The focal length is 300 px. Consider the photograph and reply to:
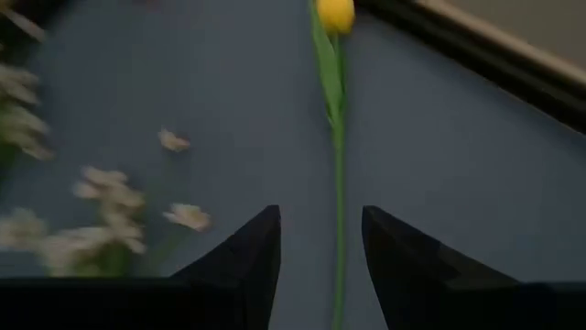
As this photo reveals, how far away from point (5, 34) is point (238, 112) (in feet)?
1.172

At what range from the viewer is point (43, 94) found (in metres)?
0.350

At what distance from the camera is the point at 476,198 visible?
0.205m

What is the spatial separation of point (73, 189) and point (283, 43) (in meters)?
0.255

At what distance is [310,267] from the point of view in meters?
0.221

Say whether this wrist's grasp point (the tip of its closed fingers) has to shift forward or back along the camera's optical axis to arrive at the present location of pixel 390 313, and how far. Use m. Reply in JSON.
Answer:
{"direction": "back", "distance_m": 0.027}

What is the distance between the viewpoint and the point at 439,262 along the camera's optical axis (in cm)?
6.5

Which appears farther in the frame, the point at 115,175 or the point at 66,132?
the point at 66,132

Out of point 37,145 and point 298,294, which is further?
point 37,145

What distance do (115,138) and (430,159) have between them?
0.296 metres

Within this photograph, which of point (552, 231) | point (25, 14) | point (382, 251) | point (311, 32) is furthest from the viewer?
point (25, 14)

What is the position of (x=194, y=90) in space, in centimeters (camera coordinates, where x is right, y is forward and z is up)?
(-10.0, 29.2, 7.5)

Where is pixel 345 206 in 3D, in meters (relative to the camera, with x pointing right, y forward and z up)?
(0.038, 0.226, -0.031)

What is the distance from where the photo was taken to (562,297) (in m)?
0.035

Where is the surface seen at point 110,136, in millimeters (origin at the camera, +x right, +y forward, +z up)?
(-191, 304, 31)

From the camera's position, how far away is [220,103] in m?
0.280

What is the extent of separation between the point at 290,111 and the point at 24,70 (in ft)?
1.194

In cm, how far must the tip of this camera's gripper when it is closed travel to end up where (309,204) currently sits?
12.5

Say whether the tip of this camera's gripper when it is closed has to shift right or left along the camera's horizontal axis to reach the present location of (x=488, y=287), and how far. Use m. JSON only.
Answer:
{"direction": "right", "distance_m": 0.025}

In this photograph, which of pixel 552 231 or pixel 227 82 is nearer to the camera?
pixel 552 231

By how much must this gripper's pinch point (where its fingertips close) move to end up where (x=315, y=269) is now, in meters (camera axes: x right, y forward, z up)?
(0.004, 0.110, -0.058)

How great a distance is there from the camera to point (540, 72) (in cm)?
20.8

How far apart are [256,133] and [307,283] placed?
130mm

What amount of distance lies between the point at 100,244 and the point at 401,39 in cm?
28.9

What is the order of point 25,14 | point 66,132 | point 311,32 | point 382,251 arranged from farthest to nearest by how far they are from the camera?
1. point 25,14
2. point 66,132
3. point 311,32
4. point 382,251

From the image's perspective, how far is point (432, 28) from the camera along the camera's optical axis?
0.235 metres

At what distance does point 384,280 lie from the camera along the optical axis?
0.085 meters
